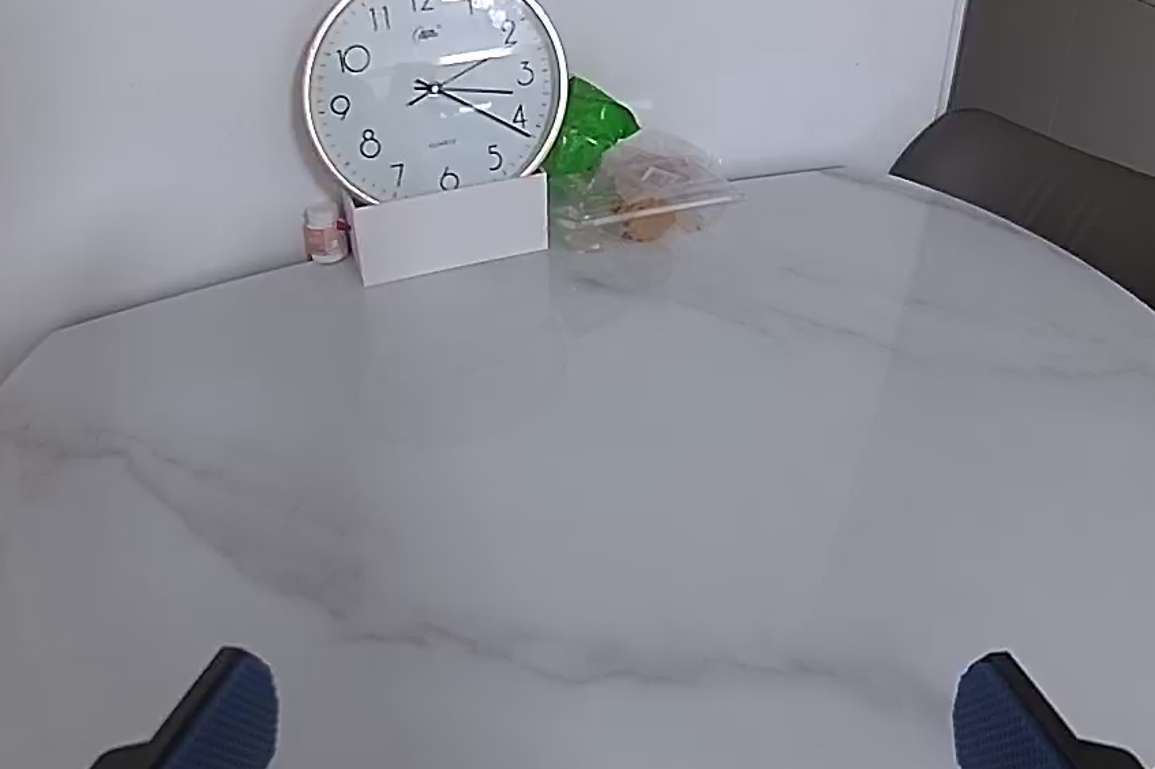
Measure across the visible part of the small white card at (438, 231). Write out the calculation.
True size ~ 19.7 cm
Opposite edges: (354, 249), (547, 209)
Size in the image = sqrt((547 - 354)**2 + (249 - 209)**2) = 197 px
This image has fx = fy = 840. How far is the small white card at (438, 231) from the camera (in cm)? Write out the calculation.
Depth = focal length * true size / size in the image = 840 * 19.7 / 197 = 84.0 cm
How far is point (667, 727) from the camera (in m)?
0.446
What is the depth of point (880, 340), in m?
0.738
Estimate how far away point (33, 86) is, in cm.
55.7
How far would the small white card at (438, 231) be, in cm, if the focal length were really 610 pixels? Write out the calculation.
Depth = focal length * true size / size in the image = 610 * 19.7 / 197 = 61.0 cm
